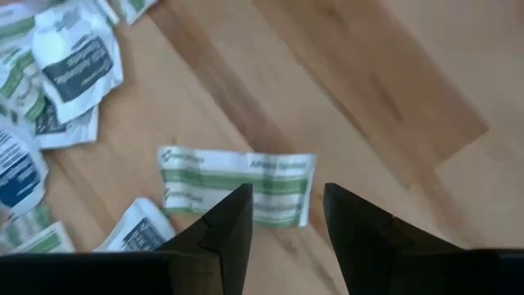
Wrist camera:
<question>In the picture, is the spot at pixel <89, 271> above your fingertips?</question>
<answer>no</answer>
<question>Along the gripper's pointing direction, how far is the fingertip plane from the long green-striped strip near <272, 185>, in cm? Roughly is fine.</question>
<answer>~2 cm</answer>
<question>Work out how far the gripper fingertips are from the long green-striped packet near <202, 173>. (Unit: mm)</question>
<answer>~51 mm</answer>
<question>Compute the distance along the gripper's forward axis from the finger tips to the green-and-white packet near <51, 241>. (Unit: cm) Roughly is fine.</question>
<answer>~3 cm</answer>
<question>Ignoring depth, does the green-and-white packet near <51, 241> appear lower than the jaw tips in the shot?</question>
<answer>yes</answer>
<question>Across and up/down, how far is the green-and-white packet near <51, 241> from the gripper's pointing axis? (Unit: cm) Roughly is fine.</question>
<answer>13 cm to the left, 5 cm down</answer>
